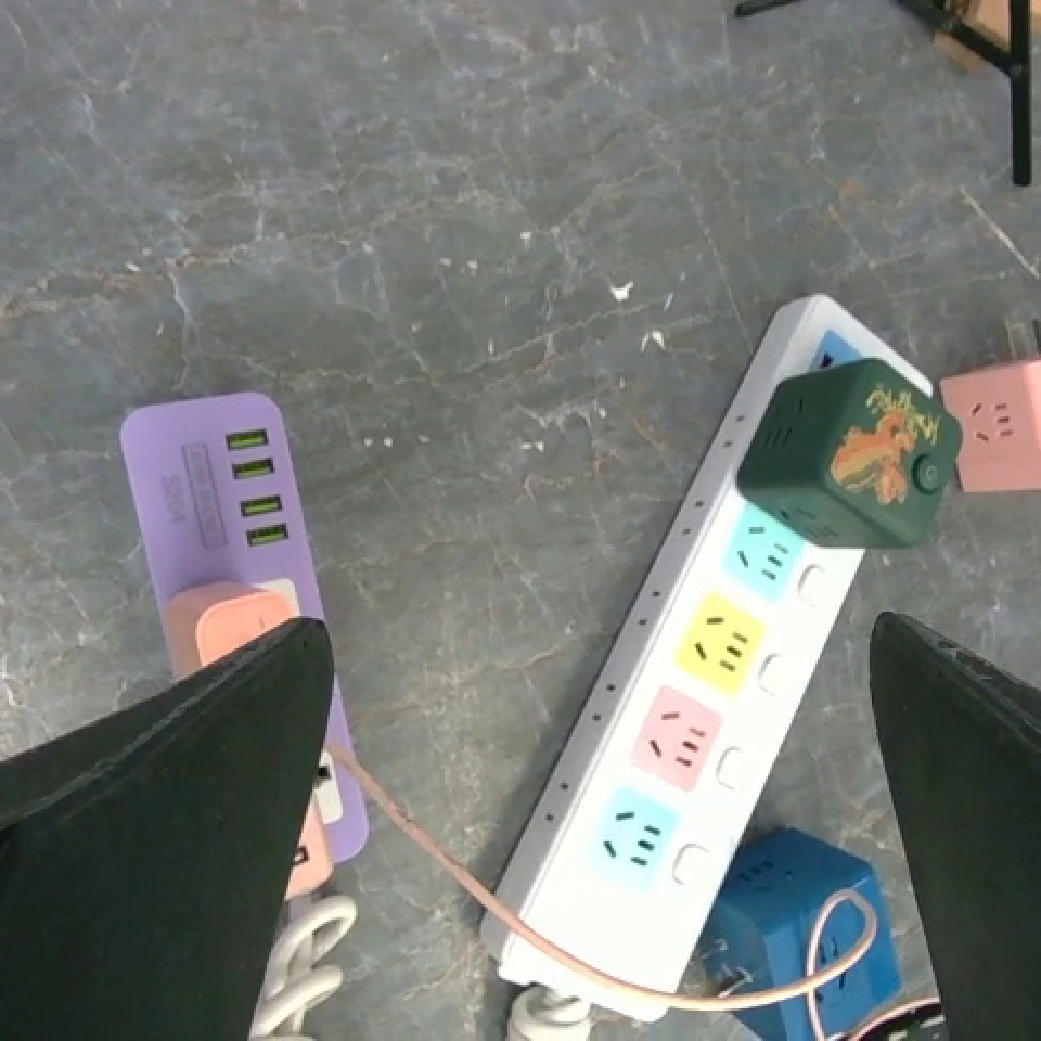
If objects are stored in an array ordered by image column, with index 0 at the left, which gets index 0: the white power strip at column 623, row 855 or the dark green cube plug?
the white power strip
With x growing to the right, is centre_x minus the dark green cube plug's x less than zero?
yes
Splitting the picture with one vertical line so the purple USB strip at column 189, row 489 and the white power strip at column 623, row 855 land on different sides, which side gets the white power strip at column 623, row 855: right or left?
right
